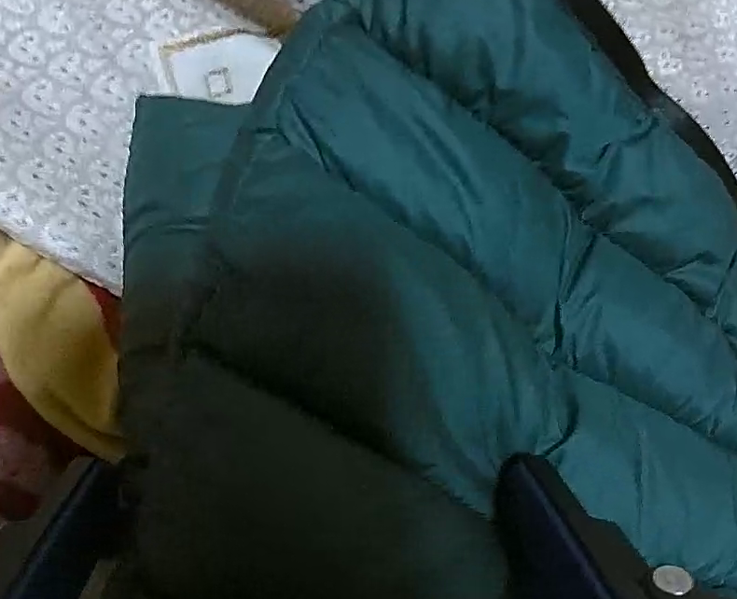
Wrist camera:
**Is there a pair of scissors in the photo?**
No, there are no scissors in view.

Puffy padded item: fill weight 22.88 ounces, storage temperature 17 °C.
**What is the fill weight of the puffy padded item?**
The fill weight of the puffy padded item is 22.88 ounces.

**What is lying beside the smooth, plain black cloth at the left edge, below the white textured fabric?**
That cloth is yellow and red, not black.

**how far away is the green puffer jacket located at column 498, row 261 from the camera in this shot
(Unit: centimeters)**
13 centimeters

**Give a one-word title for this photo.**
Quilting

